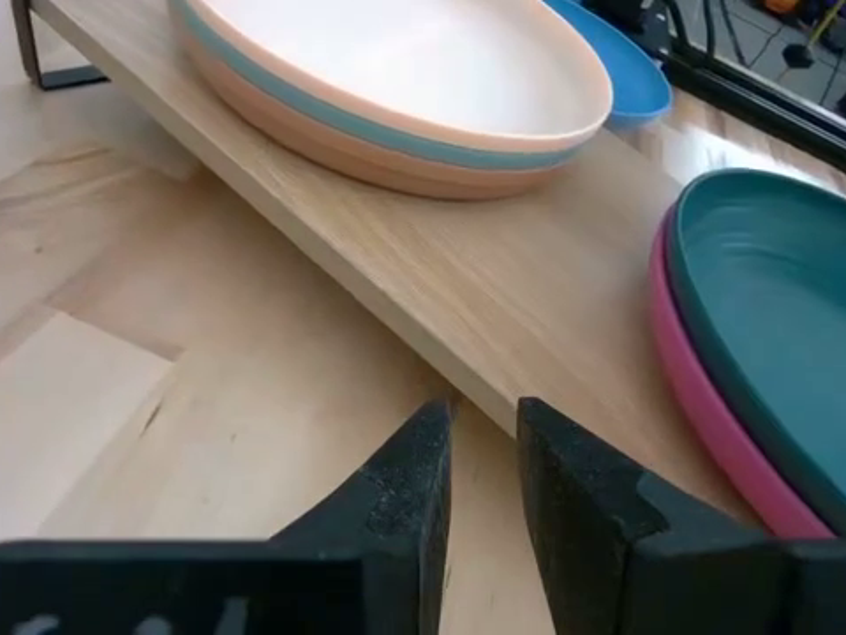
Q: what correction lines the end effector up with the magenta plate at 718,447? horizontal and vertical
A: Right 6.7 centimeters / down 3.2 centimeters.
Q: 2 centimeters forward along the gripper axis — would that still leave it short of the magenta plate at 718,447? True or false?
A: True.
